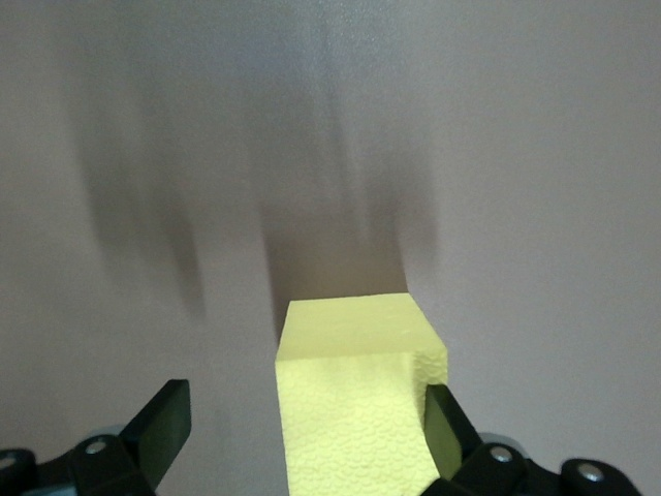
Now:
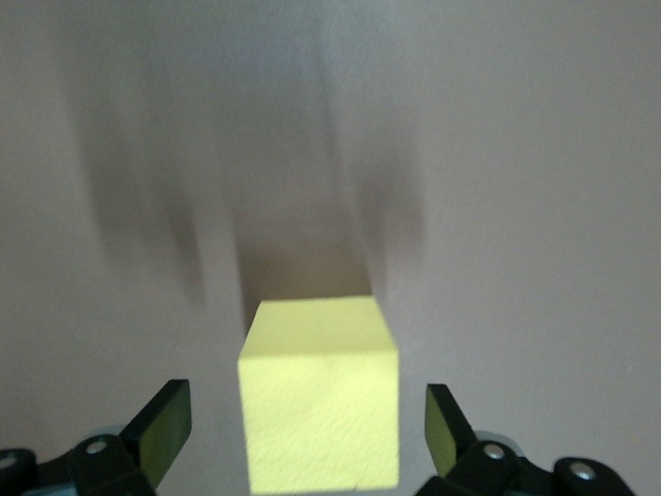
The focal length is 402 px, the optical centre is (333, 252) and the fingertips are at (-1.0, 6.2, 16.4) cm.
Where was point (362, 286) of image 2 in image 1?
[394, 284]
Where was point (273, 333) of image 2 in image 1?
[309, 332]
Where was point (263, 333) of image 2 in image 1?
[299, 333]
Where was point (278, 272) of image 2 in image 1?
[302, 271]
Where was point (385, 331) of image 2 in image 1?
[429, 328]
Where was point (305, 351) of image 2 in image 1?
[346, 351]
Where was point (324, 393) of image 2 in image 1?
[368, 395]
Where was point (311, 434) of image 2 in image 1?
[355, 439]
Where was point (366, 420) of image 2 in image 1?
[413, 422]
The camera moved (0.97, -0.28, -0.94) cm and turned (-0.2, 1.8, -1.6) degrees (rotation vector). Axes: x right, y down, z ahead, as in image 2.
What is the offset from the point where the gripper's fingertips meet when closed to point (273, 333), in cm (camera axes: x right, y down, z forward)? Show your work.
In image 1: (309, 332)
Lens distortion: small
With the camera's turn undone = (309, 332) rotated by (0.2, -1.8, 1.6) degrees = (294, 330)
Parallax in x = 294 − 273 = 21 px
Pixels from centre = 294 − 333 = -39 px
Depth = (focal length × move right − pixels from centre × move ahead) ÷ parallax = (402 × 0.97 − (-39) × (-0.94)) ÷ 21 = (389.94 − 36.66) ÷ 21 = 353.28 ÷ 21 = 16.8 cm
Right of the camera = (x − centre x) × depth ÷ focal length = (273 − 333) × 16.8 ÷ 402 = -2.5 cm
Down from the camera = (y − centre y) × depth ÷ focal length = (333 − 252) × 16.8 ÷ 402 = 3.4 cm
Offset = (right, down, depth) − fingertips = (-2.5, 3.4, 16.8) − (-1.0, 6.2, 16.4) = (-1.5, -2.8, 0.4) cm
Would the fingertips close on that exact spot? no
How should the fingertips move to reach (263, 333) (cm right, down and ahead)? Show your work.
In image 1: (299, 333)
Lens distortion: small
With the camera's turn undone = (299, 333) rotated by (0.2, -1.8, 1.6) degrees = (284, 331)
Parallax in x = 284 − 263 = 21 px
Pixels from centre = 284 − 333 = -49 px
Depth = (focal length × move right − pixels from centre × move ahead) ÷ parallax = (402 × 0.97 − (-49) × (-0.94)) ÷ 21 = (389.94 − 46.06) ÷ 21 = 343.88 ÷ 21 = 16.4 cm
Right of the camera = (x − centre x) × depth ÷ focal length = (263 − 333) × 16.4 ÷ 402 = -2.9 cm
Down from the camera = (y − centre y) × depth ÷ focal length = (333 − 252) × 16.4 ÷ 402 = 3.3 cm
Offset = (right, down, depth) − fingertips = (-2.9, 3.3, 16.4) − (-1.0, 6.2, 16.4) = (-1.9, -2.9, 0.0) cm
Would the fingertips close on that exact spot? no
